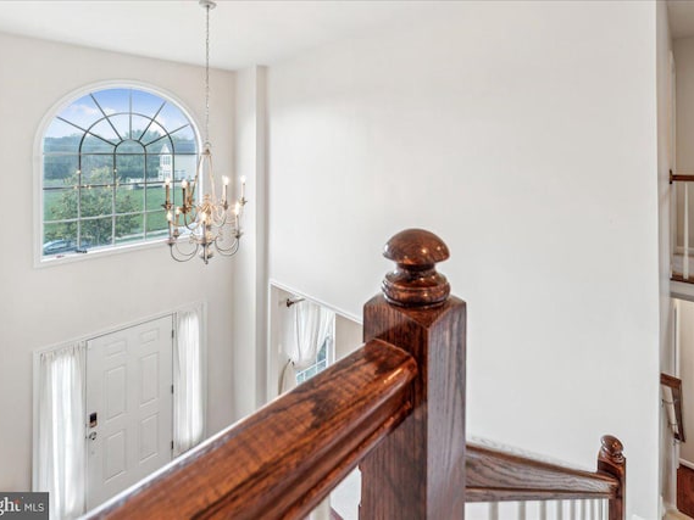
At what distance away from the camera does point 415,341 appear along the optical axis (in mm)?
527

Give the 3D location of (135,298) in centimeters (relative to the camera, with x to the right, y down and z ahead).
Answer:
(-239, 44, 511)

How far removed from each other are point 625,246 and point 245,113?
4550mm

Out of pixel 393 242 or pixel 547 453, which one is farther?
pixel 547 453

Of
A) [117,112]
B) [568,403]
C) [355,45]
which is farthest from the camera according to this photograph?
[117,112]

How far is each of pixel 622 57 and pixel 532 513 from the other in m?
2.29

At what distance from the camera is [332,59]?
4.28 m

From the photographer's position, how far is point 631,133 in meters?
2.32

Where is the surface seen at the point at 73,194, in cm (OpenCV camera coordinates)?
(-276, -67, 456)

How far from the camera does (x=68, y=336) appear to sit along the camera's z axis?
4.58m

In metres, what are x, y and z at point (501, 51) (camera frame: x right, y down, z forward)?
(1.00, -1.34, 2.86)

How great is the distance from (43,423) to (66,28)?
3.67 metres

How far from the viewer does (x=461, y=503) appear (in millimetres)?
607

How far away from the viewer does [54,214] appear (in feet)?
14.6

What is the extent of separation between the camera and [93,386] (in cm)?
480

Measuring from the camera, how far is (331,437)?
1.39 ft

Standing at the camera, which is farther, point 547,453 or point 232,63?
point 232,63

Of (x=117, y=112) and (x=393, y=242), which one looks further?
(x=117, y=112)

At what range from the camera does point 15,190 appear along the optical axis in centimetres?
411

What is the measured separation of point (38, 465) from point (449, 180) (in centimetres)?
468

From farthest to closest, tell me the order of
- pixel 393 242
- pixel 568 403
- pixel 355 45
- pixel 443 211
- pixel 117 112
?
1. pixel 117 112
2. pixel 355 45
3. pixel 443 211
4. pixel 568 403
5. pixel 393 242

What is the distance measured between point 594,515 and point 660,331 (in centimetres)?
156

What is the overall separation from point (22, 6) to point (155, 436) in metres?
4.48
